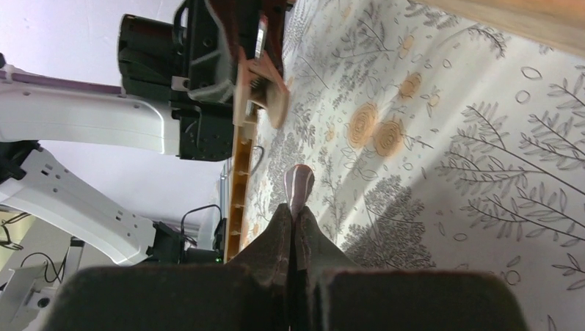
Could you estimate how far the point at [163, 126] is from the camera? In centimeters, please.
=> Around 32.5cm.
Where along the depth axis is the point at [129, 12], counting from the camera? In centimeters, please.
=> Around 55.7cm.
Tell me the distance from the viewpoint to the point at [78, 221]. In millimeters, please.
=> Around 404mm.
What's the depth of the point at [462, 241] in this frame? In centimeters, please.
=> Around 15.7cm.
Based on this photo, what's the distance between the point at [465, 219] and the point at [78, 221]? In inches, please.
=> Around 17.3in.
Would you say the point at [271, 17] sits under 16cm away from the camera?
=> No.
